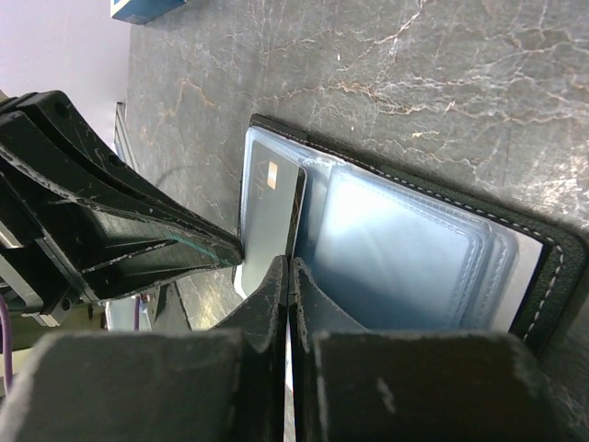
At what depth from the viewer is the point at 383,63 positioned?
0.12 m

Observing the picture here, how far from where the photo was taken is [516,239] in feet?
0.27

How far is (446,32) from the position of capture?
100 millimetres

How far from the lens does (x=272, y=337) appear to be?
0.240ft

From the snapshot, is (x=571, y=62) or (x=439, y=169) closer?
(x=571, y=62)

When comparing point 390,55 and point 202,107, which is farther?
point 202,107

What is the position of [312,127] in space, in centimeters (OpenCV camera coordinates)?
(0.8, -4.0, 15.4)

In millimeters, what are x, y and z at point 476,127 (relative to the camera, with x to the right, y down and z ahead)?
(48, -25, 94)

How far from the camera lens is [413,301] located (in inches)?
4.05

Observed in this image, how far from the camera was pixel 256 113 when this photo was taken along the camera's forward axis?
0.18m

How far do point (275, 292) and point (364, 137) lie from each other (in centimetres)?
6.4

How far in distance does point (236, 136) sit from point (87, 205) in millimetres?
93

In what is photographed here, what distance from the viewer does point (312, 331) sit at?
0.08 m

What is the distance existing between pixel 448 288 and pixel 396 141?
0.05 m

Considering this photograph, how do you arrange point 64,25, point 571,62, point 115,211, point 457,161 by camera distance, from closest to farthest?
point 571,62
point 457,161
point 115,211
point 64,25

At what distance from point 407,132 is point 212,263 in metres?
0.13

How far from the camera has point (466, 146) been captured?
97 mm
